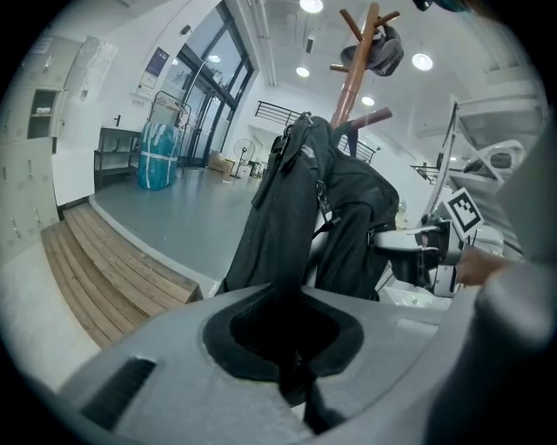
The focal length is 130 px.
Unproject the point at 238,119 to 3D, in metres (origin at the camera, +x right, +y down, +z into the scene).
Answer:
(-1.506, -3.870, 4.211)

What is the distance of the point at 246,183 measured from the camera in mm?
4036

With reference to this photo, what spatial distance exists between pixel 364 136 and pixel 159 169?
6.799 m

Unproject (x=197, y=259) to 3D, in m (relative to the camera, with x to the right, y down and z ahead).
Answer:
(-0.575, 0.280, 0.827)

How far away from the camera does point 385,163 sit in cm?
432.0

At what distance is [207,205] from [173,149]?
1011mm

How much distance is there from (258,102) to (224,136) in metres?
2.441

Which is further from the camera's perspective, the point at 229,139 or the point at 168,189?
the point at 229,139

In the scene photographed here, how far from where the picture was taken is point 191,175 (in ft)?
8.963

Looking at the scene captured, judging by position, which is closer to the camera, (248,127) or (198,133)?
(198,133)

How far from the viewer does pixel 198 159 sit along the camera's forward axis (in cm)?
363.4

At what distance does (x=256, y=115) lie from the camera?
5.015 m

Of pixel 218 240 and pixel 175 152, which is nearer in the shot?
pixel 218 240

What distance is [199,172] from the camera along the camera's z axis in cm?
325.0

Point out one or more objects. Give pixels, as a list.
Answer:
- backpack (340, 209)

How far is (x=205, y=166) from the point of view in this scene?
4.061m

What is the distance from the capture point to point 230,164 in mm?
4264

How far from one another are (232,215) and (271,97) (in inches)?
242.75
